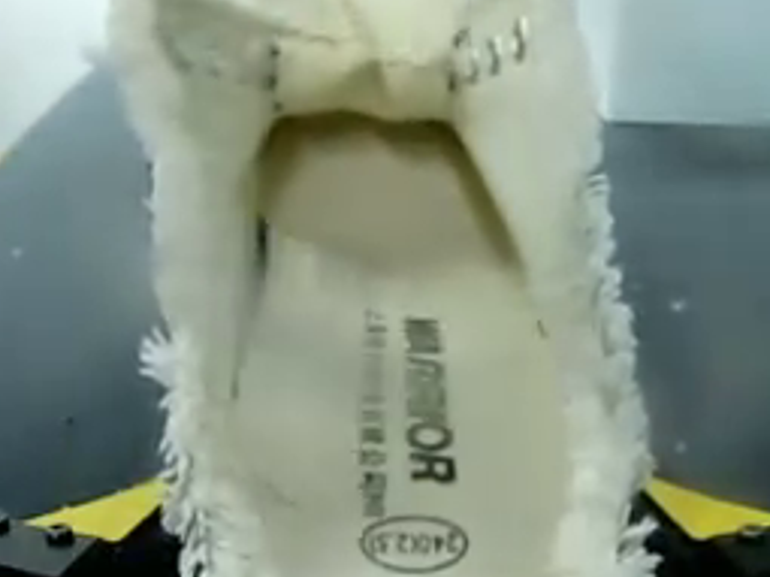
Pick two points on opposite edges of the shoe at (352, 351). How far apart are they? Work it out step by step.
Physical size: about 7.4 cm
Edge pixels: (158, 380), (628, 312)
Apparent size = sqrt((628 - 158)^2 + (380 - 312)^2) = 475 px
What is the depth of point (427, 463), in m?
0.11
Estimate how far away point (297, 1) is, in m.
0.16
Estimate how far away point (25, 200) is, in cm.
26.5
